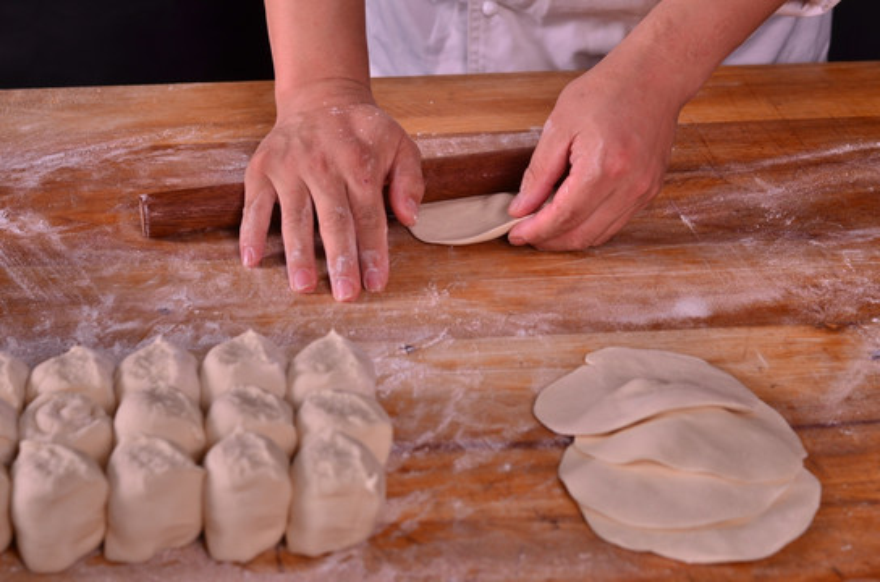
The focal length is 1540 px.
> Along the viewing direction, how far away is pixel (743, 18), in millimetres? Digits only.
1191
> Which is the closer of the two, the wooden rolling pin at (435, 173) or the round dough wrapper at (723, 534)?
round dough wrapper
> which is nearer, pixel (447, 99) or pixel (588, 351)
pixel (588, 351)
> Distance of pixel (379, 249) from the lens, in millimetres? Digits only.
1134
> Not the pixel distance, the real one: how far is the round dough wrapper at (723, 534) from the wooden rolling pin at (435, 173), in millimetres? Digits only.
408
